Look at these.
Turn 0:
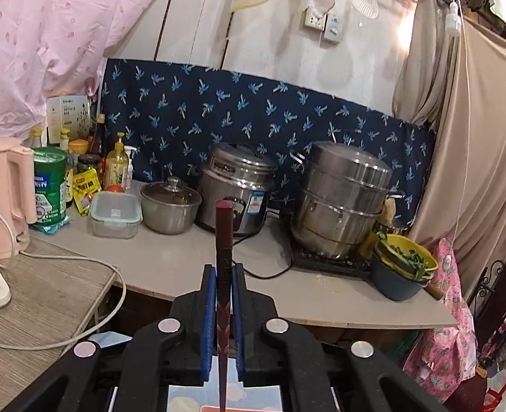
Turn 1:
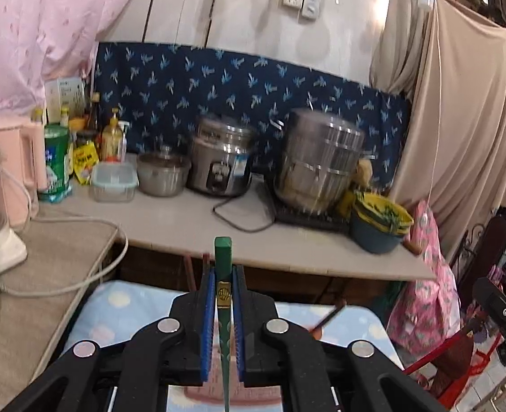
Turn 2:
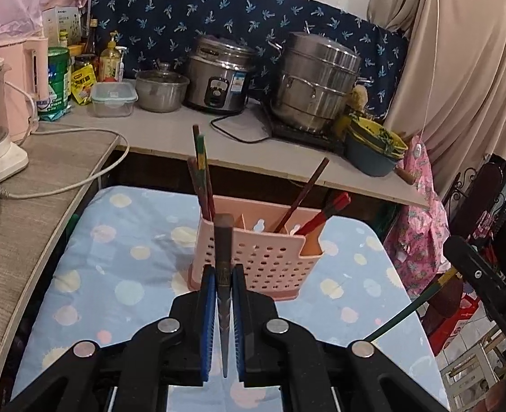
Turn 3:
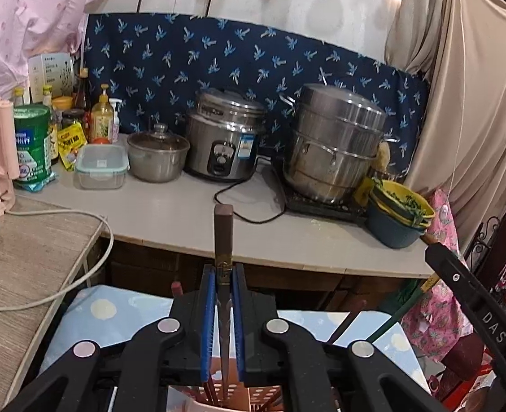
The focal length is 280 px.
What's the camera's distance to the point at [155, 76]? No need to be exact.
~93 cm
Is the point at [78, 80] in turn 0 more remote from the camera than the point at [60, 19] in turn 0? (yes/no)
Yes
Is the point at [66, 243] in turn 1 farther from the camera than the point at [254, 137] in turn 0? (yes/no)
No
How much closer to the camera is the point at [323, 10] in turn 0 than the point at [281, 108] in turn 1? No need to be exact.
34 cm
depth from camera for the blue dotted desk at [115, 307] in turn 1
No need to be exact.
~48 cm
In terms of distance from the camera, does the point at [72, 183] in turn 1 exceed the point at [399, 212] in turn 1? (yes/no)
No
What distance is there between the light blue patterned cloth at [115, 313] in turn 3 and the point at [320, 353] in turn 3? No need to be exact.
~45 cm
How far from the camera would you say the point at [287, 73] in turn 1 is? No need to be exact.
~105 cm
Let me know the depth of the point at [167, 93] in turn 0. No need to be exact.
~97 cm
